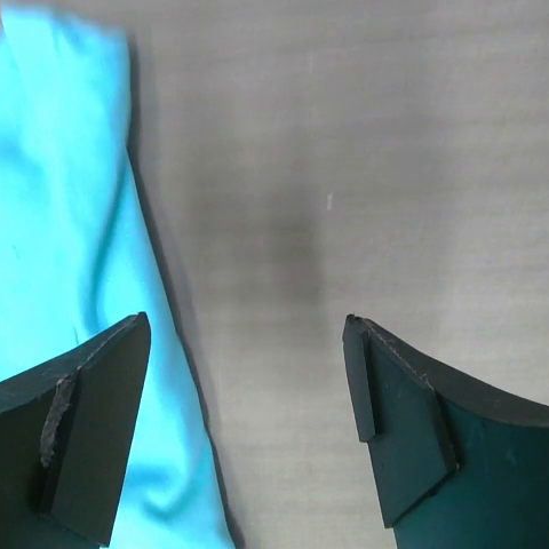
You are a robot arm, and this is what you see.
| forward distance from the fingertips along the gripper's pointing direction to the turquoise cloth at column 21, row 251 (mm) | 70 |
| lateral move to align with the turquoise cloth at column 21, row 251 (mm) | left by 115 |
